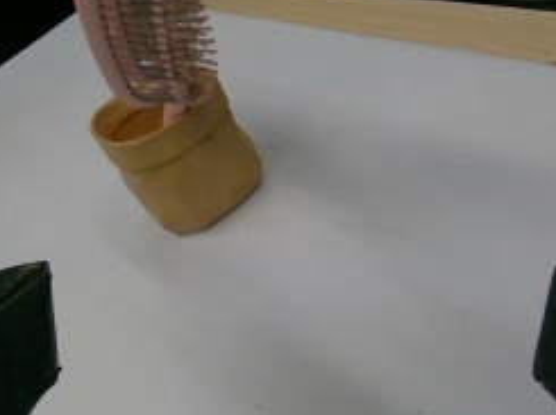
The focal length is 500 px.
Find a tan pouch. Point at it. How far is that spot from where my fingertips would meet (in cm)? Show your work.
Where the fingertips would meet: at (283, 269), depth ≈ 11.2 cm
Tan pouch: at (189, 164), depth ≈ 27.4 cm
Forward = object depth − fingertip depth = 27.4 − 11.2 = 16.2 cm
Right of the fingertips ≈ -3.9 cm
Down from the fingertips ≈ -4.9 cm
Straight-line distance = √(forward² + right² + down²) = √(16.2² + (-3.9)² + (-4.9)²) = 17.4 cm
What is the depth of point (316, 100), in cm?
36.3
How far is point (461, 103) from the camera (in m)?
0.316
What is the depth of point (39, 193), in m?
0.393
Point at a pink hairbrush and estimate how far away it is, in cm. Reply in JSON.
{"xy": [144, 19], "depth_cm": 21.5}
